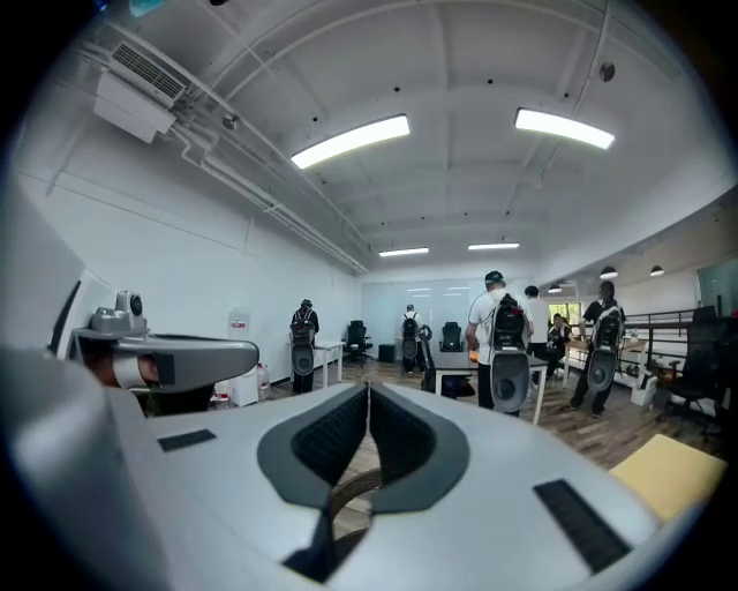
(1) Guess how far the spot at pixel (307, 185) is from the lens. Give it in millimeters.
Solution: Along the camera's viewing axis, the spot at pixel (307, 185) is 2808 mm out.
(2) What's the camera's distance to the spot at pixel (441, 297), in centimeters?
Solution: The spot at pixel (441, 297) appears at a camera distance of 500.7 cm.
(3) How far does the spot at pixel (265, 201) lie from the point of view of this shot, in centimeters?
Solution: The spot at pixel (265, 201) is at a depth of 207.8 cm.
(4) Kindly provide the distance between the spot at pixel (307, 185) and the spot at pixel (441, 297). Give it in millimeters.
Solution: The direct distance between the spot at pixel (307, 185) and the spot at pixel (441, 297) works out to 4455 mm.
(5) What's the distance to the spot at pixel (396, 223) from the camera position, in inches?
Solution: The range from the camera to the spot at pixel (396, 223) is 180.2 in.
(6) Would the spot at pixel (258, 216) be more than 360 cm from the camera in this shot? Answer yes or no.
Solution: no
